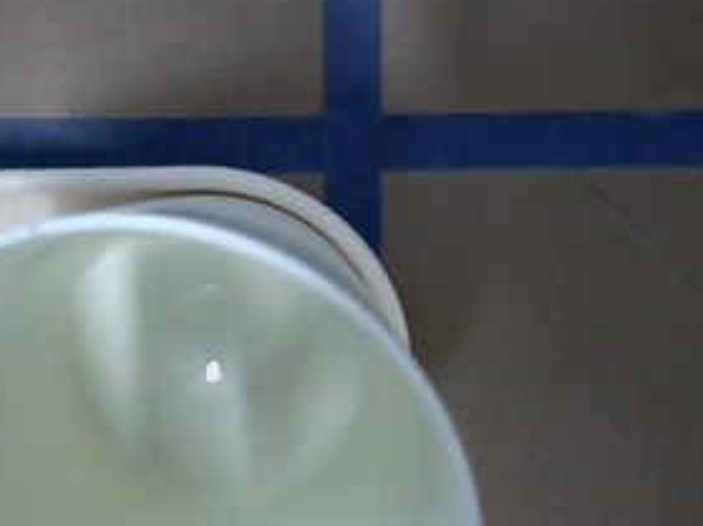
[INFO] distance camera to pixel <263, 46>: 19.9 centimetres
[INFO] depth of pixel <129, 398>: 21.0 centimetres
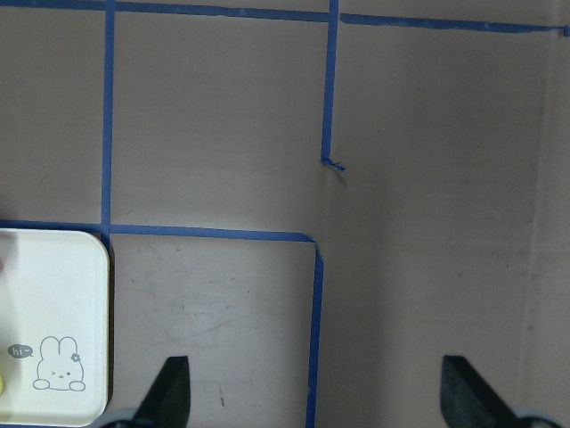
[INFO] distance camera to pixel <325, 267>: 46.5 centimetres
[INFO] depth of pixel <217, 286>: 46.6 centimetres
